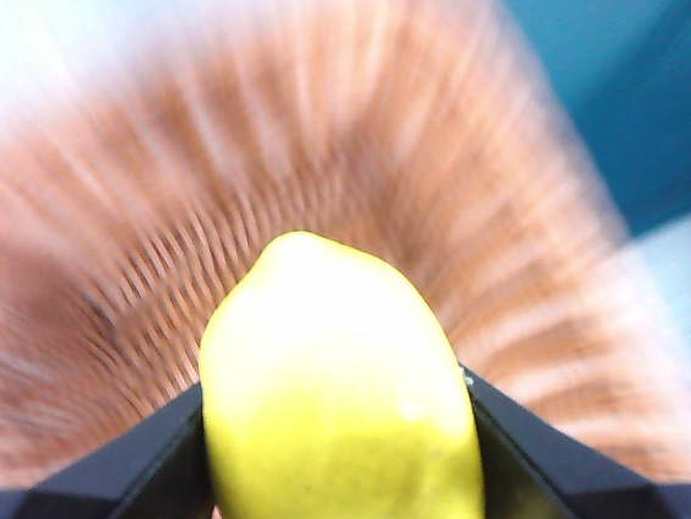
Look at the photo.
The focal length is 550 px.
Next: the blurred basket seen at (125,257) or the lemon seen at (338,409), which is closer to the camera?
The lemon

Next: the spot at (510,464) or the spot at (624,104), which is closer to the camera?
The spot at (510,464)

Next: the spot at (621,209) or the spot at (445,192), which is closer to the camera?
The spot at (445,192)

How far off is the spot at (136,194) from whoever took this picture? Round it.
22 cm

